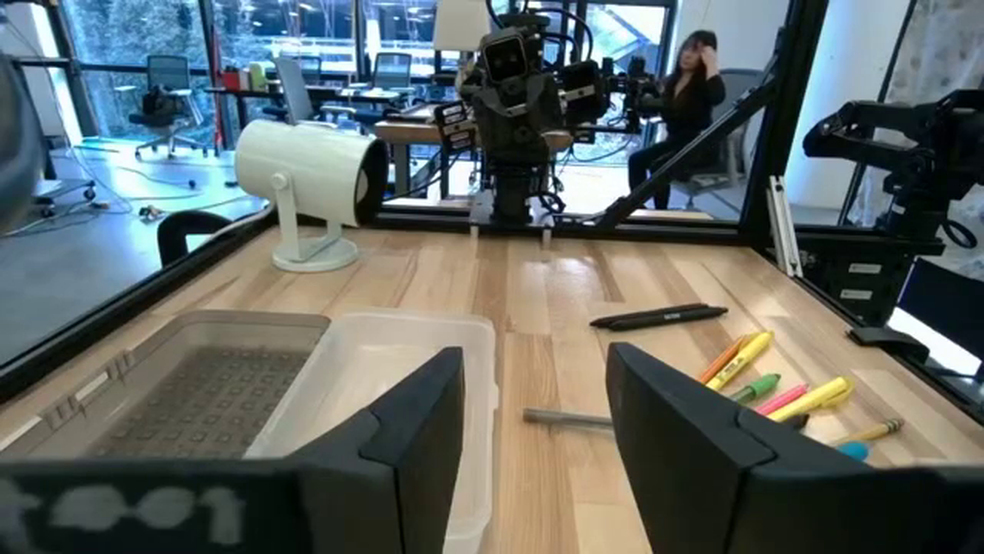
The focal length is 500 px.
Right now, the black pen near (640, 322) is 411 mm from the gripper tips.
From where the picture was taken, the pink highlighter is about 399 mm away.
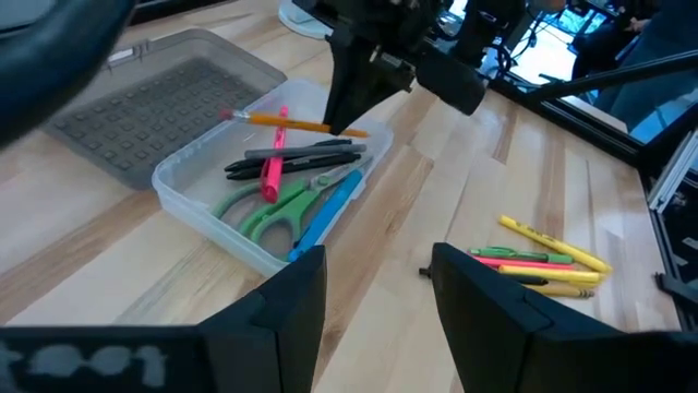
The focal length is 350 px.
Right now, the green-handled scissors is 223 mm from the gripper tips.
From where the picture was taken, the pink pen near (269, 179) is about 303 mm away.
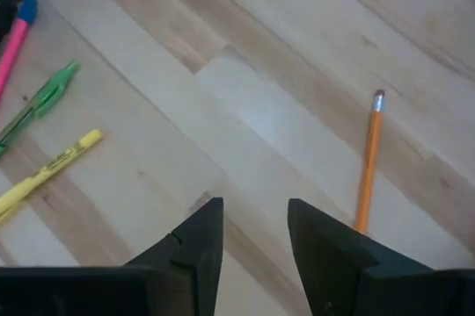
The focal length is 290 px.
Right now, the orange pencil is 158 mm from the gripper tips.
From where the picture was taken, the yellow highlighter near (3, 207) is about 230 mm away.
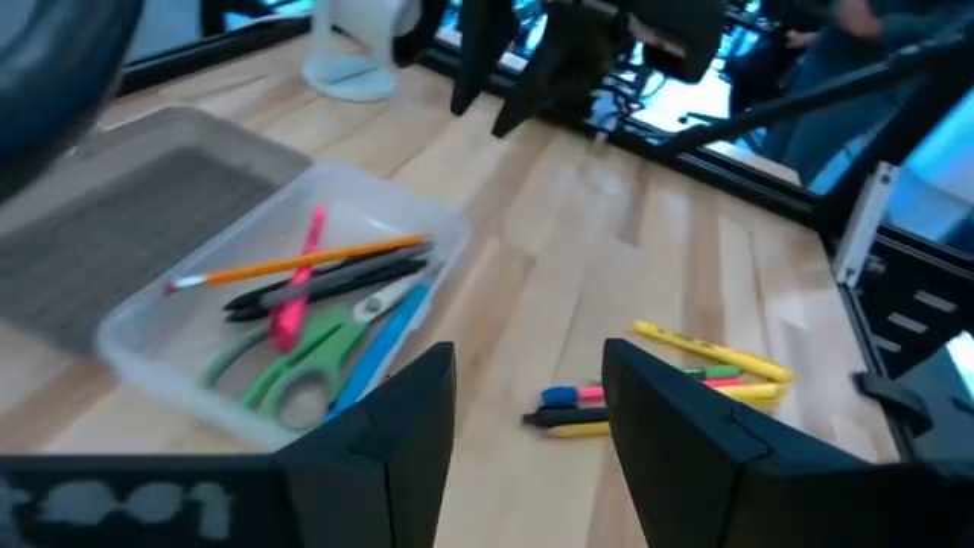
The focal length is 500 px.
Right now, the pink pen near (289, 312) is 221 mm from the gripper tips.
From where the picture was taken, the yellow marker near (725, 355) is about 400 mm away.
